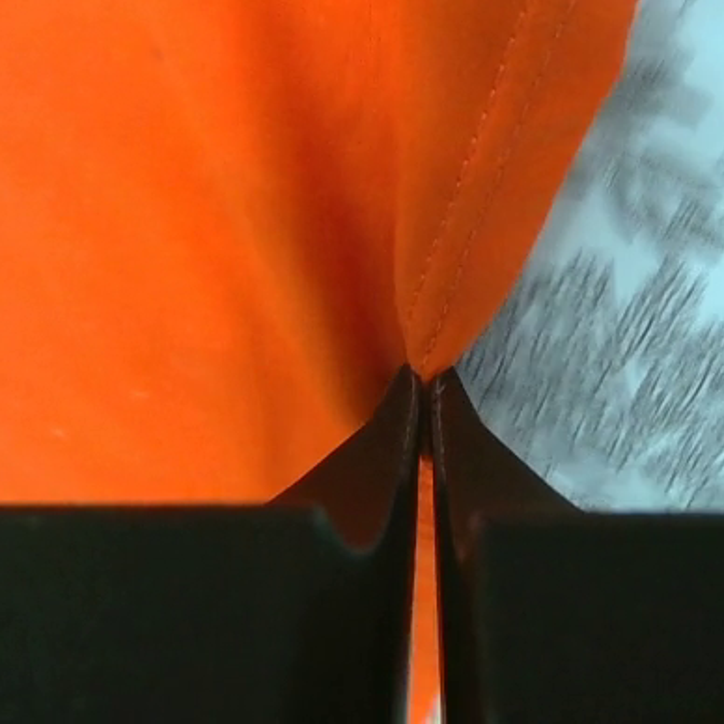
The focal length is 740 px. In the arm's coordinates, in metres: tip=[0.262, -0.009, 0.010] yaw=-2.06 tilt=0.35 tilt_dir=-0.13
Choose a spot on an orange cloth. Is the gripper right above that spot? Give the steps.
Orange cloth: pixel (215, 112)
Where the gripper would land: (428, 370)
Offset right in the image ≈ -0.037 m
Offset up in the image ≈ 0.053 m
Image right, in the arm's axes = (cos(yaw), sin(yaw)) = (cos(-2.06), sin(-2.06)) = (-0.470, -0.883)
Image up, in the arm's axes = (-sin(yaw), cos(yaw)) = (0.883, -0.470)
Move = offset right × image right + offset up × image up = -0.037 × (-0.470, -0.883) + 0.053 × (0.883, -0.470) = (0.064, 0.008) m
Goal = tip + move = (0.262, -0.009) + (0.064, 0.008) = (0.326, -0.001) m
Length of the move = √(0.064² + 0.008²) = 0.064 m
Lined up (within 0.02 m)? 0.064 ≥ 0.02, so no
